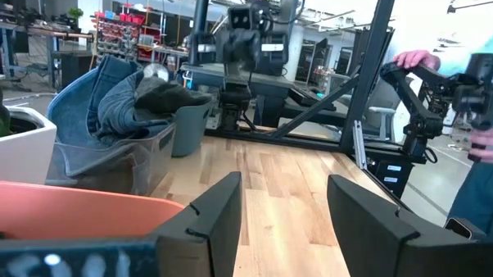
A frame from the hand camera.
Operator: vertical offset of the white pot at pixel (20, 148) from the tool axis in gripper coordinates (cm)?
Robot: Down by 5.3 cm
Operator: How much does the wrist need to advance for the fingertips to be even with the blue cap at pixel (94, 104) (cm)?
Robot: Approximately 28.5 cm
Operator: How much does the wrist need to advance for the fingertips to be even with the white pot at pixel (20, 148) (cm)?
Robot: Approximately 16.7 cm
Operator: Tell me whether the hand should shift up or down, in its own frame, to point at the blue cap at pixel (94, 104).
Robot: Down
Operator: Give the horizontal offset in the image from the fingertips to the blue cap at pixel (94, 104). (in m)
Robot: Left by 0.262 m
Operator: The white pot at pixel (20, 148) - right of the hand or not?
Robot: No
